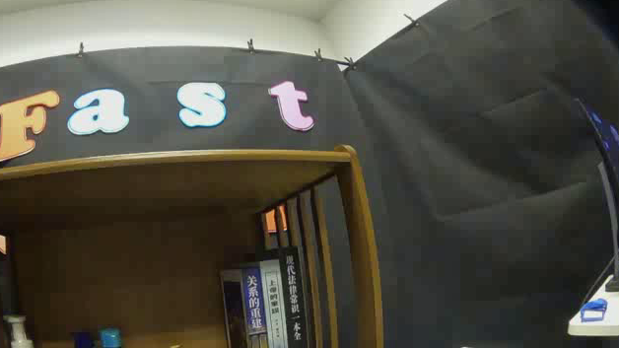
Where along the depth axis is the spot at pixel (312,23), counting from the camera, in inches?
80.7 in

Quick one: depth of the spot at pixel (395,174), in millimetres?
1438 mm

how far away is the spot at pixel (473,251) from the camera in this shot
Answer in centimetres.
113.5 cm

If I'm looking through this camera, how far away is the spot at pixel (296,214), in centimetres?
56.8 cm

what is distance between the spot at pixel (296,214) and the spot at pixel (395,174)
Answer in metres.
0.973 m

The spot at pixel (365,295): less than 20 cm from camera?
no

